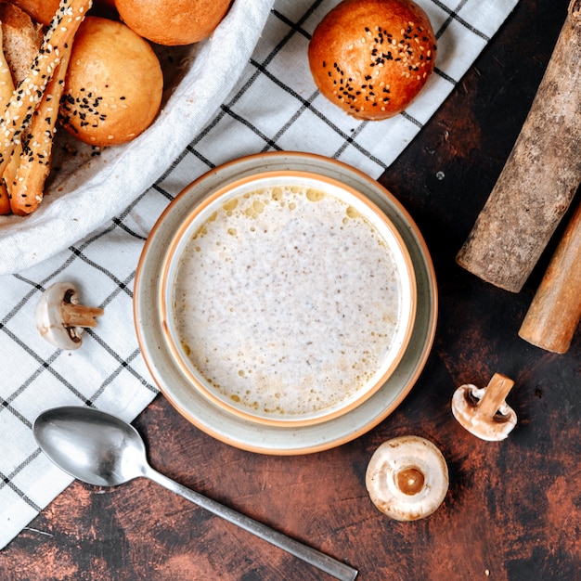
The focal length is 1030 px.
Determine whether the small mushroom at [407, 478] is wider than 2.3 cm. yes
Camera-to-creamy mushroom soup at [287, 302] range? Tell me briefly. Close to 55 cm.
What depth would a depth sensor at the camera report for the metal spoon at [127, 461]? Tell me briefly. About 59 cm from the camera.
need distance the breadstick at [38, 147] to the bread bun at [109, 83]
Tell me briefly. Around 5 cm, point to point.
